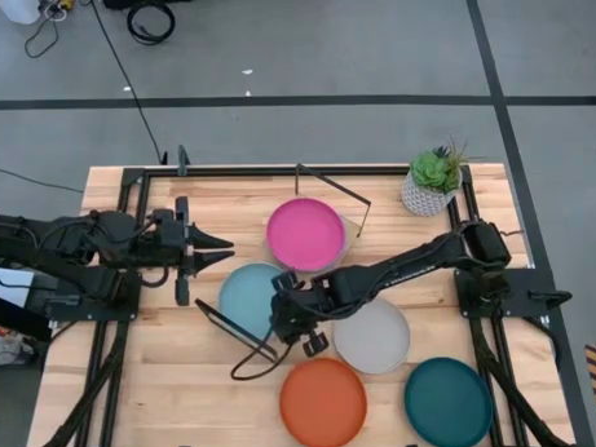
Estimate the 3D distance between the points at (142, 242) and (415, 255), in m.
0.446
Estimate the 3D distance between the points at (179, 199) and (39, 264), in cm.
35.5
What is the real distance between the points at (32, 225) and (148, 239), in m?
0.190
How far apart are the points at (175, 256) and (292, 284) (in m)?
0.293
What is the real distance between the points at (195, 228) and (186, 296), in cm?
11.8
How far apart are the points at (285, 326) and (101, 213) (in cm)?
39.9
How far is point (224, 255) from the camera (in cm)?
69.6
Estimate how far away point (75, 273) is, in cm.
87.1
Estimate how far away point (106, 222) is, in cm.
58.4
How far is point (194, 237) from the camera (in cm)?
68.5
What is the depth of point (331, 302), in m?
0.773
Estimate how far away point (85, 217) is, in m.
0.584
